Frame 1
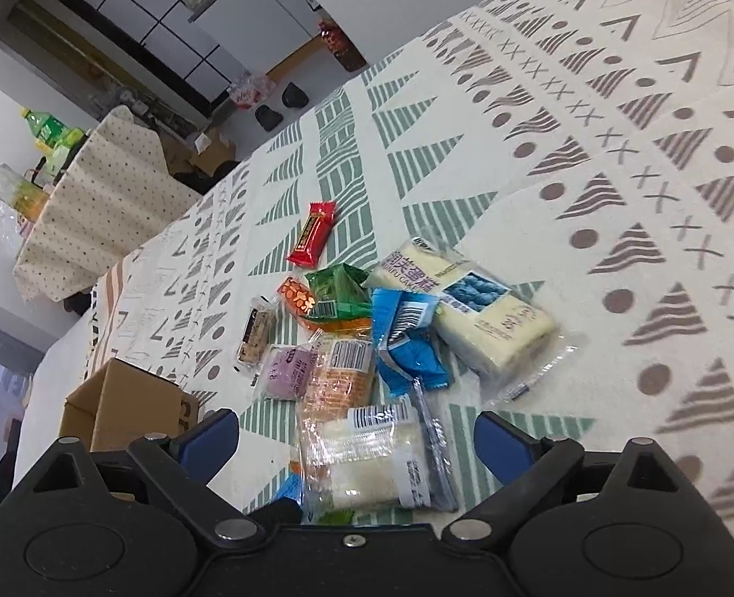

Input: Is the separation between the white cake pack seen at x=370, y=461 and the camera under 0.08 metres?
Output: No
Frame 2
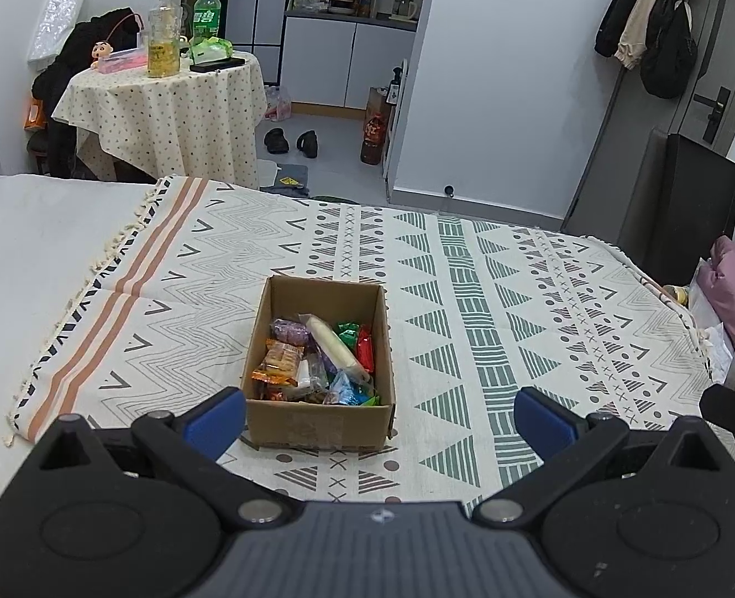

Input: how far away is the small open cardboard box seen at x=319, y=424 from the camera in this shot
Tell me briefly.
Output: Maybe 0.404 metres.
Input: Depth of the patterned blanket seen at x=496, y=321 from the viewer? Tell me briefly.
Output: Roughly 0.675 metres.
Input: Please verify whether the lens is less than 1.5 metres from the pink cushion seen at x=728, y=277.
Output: Yes
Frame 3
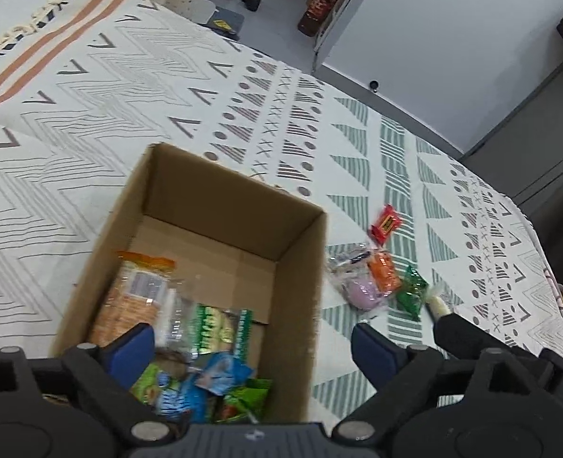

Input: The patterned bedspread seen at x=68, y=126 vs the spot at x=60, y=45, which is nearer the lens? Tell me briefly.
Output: The closer one is the patterned bedspread seen at x=68, y=126.
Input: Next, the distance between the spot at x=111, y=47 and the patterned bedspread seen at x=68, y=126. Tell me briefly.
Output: That's roughly 0.194 metres.
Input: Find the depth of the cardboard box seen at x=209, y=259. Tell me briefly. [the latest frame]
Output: Looks like 0.324 metres.
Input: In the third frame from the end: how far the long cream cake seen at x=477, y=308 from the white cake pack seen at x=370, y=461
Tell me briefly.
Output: Around 0.093 metres.
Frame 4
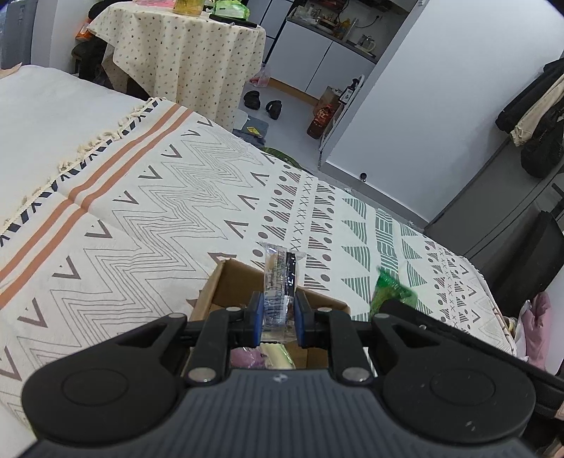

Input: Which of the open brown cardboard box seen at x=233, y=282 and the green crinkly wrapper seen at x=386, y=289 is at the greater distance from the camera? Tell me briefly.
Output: That would be the open brown cardboard box.
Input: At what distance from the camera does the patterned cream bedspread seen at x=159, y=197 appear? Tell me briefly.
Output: It's roughly 0.417 metres from the lens.
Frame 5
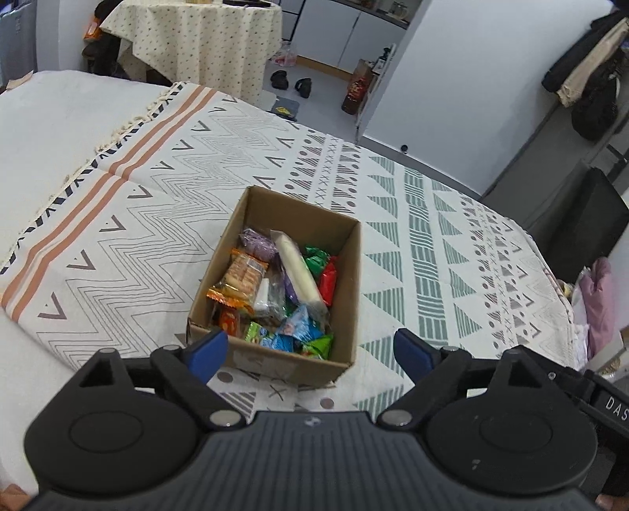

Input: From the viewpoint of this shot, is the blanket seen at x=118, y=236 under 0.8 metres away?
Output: Yes
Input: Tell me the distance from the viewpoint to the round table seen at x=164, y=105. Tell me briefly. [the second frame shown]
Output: That's 0.813 metres.
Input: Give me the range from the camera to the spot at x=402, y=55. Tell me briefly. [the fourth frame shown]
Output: Its depth is about 1.032 metres.
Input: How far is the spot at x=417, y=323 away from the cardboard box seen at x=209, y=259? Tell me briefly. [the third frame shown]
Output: About 0.273 metres, straight-line.
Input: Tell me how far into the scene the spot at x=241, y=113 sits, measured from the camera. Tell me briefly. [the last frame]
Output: Maybe 0.649 metres.
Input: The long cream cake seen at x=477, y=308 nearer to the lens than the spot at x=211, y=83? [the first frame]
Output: Yes
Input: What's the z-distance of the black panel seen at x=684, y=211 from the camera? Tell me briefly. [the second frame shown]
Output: The depth is 0.809 metres.
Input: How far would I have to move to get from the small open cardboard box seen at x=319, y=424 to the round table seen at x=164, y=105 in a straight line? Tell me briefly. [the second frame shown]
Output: I'd say 0.833 metres.
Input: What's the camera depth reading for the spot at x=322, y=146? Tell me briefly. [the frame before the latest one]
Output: Somewhere near 1.772 metres.
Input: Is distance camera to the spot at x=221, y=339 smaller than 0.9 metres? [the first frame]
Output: Yes
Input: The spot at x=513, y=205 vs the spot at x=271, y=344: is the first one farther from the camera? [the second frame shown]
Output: Yes
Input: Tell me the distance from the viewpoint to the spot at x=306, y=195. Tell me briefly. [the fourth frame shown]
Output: About 0.585 metres from the camera.
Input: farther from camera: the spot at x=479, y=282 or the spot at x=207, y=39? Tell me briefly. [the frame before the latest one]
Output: The spot at x=479, y=282 is further away.
